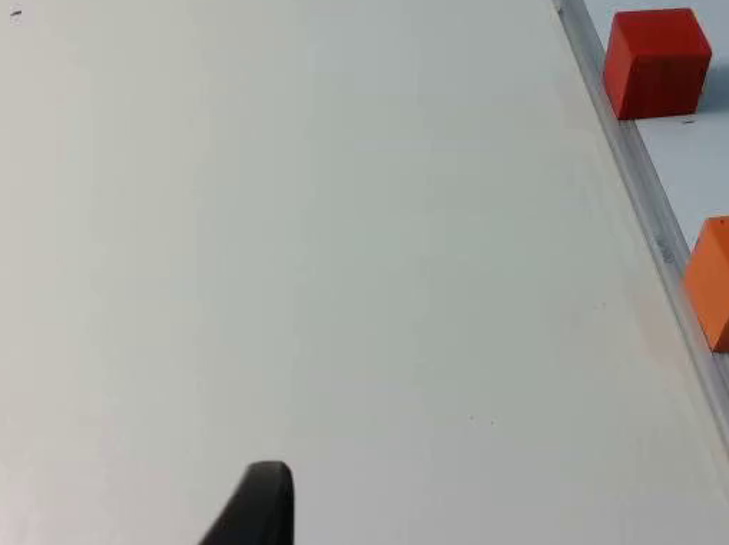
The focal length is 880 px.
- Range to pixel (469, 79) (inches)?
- 24.4 inches, roughly.
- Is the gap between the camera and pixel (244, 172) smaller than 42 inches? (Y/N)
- Y
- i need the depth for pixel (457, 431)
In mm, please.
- It's about 438 millimeters away.
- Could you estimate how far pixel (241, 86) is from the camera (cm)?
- Around 62.5 centimeters.
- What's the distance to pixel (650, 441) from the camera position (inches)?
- Roughly 17.0 inches.
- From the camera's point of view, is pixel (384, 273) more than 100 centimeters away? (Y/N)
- N
